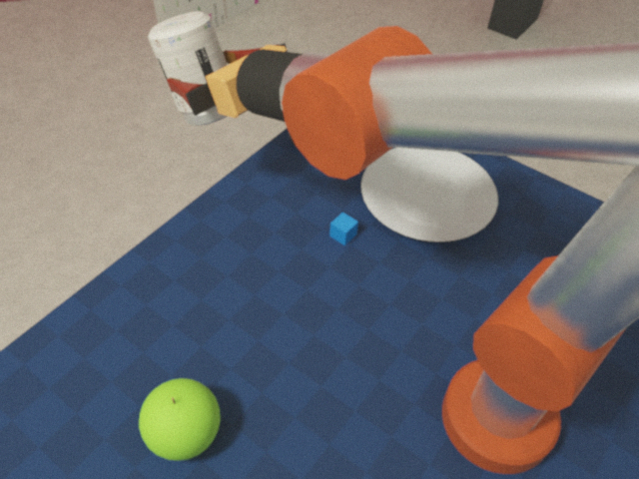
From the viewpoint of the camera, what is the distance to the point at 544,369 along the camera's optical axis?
1.549ft

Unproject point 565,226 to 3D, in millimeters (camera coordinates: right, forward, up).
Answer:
(355, 853, 19)

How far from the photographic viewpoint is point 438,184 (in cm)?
89.7

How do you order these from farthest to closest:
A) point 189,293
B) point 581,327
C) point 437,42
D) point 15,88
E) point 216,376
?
point 437,42 > point 15,88 > point 189,293 > point 216,376 > point 581,327

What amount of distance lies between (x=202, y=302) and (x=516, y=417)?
395mm

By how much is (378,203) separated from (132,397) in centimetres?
42.1

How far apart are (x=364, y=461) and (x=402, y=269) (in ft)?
0.866

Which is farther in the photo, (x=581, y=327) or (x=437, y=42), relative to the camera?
(x=437, y=42)

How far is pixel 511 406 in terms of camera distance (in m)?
0.562

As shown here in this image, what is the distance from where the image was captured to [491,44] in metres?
2.736

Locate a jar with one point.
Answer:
[189, 57]

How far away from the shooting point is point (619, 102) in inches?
12.72

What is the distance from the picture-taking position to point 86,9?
9.333 feet

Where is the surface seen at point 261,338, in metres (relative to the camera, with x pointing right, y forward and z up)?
(-0.071, 0.721, -0.121)

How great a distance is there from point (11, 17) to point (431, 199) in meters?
2.683

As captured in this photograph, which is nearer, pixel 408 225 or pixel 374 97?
pixel 374 97

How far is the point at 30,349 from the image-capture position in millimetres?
704

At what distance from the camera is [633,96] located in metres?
0.318
